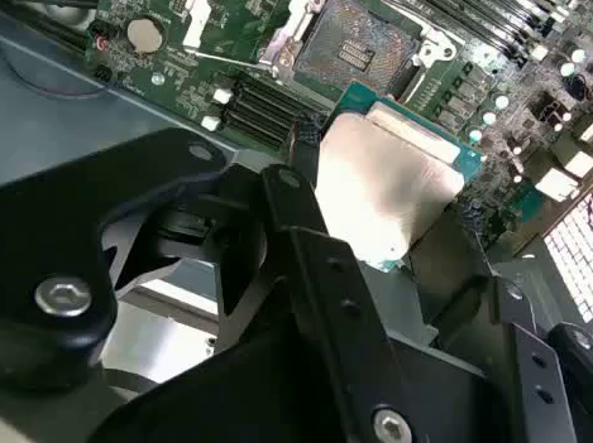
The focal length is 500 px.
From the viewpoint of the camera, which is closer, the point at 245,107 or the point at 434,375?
the point at 434,375

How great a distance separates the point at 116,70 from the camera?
31.7cm

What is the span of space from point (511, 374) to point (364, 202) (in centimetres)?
7.4

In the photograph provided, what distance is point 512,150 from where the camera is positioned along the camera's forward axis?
31.5cm

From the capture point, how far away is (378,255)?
0.156m

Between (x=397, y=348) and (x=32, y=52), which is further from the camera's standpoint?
(x=32, y=52)

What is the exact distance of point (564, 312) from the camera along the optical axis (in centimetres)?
27.2

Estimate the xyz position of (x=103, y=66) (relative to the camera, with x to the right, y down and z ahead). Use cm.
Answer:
(-11.8, -9.5, 31.5)

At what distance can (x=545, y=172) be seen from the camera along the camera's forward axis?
303 millimetres

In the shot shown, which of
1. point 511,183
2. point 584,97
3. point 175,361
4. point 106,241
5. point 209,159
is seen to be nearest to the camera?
point 106,241

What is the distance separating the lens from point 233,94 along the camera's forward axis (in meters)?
0.307

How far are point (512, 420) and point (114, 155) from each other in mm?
80

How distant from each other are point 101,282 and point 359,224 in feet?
0.309

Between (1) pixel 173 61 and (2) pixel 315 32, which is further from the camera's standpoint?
(1) pixel 173 61

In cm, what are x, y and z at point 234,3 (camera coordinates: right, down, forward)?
(-3.5, -12.4, 28.7)

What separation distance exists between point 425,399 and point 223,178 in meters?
0.058

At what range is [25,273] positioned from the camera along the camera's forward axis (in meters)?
0.065

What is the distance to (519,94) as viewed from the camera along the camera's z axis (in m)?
0.300

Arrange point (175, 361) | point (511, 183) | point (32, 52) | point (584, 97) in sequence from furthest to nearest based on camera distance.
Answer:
point (175, 361) > point (511, 183) > point (32, 52) > point (584, 97)

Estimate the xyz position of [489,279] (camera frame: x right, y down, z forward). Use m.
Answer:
(0.048, 0.014, 0.120)

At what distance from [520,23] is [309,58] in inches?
4.81

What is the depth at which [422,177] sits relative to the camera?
0.144 meters

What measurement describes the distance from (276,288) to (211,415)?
0.031 metres
